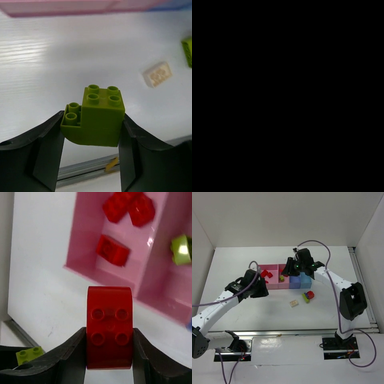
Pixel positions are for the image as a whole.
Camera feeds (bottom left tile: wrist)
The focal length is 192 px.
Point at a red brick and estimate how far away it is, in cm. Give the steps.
Pixel: (109, 317)
Opposite edges: (109, 286), (109, 369)
Size in pixels = 369 - 286 = 83 px
Actual size ≈ 5.8 cm
Distance = focal length · actual size / size in pixels = 192 · 5.8 / 83 = 13.4 cm
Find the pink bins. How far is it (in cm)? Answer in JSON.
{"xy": [86, 236], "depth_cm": 32.8}
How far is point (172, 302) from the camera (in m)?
0.27
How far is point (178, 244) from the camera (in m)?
0.24
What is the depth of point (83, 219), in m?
0.31
